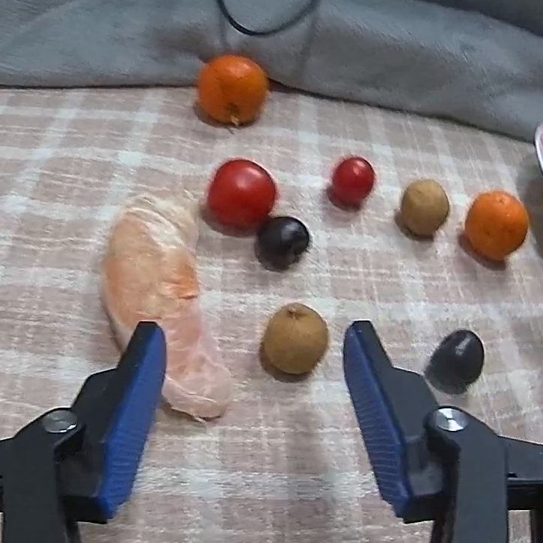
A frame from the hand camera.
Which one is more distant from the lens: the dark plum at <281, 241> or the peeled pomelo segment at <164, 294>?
The dark plum
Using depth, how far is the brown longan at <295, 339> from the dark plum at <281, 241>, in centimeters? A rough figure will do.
5 cm
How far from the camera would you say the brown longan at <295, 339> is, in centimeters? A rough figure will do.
16 cm
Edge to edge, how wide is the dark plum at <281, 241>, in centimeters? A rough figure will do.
2 cm
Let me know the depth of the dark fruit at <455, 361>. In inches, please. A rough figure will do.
7 in
